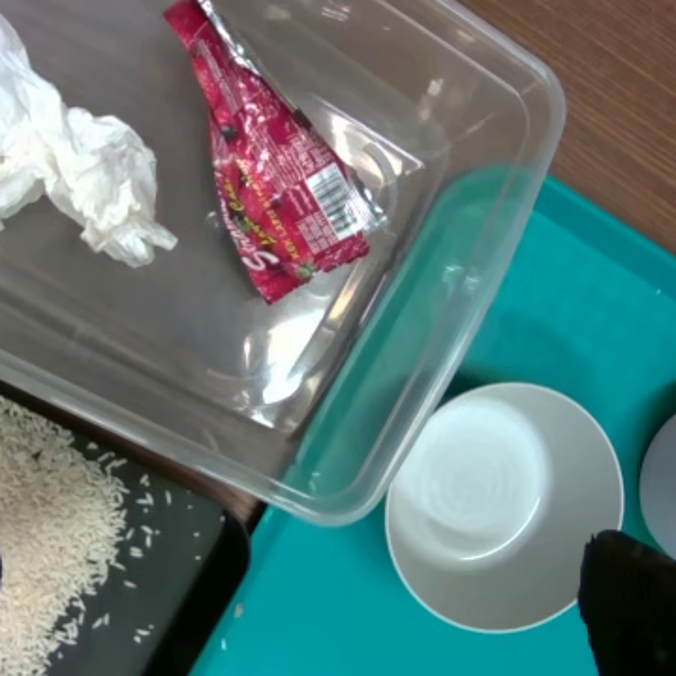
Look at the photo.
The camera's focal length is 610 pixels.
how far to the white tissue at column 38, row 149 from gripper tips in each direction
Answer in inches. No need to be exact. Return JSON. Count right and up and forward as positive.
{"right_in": -4, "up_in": 1, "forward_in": 7}
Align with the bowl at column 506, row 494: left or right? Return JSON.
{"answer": "right"}
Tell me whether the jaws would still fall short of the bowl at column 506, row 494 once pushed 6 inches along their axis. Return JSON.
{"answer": true}
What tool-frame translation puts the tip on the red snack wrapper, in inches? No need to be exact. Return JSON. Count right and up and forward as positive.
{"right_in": 0, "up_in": 0, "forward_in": 8}
